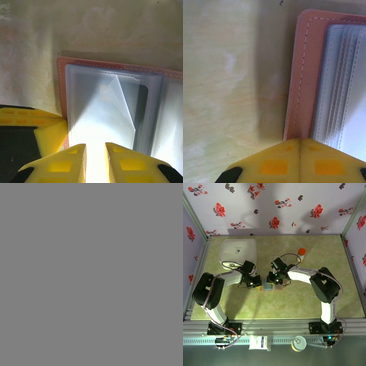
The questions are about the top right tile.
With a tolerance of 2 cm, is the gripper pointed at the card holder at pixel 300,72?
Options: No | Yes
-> No
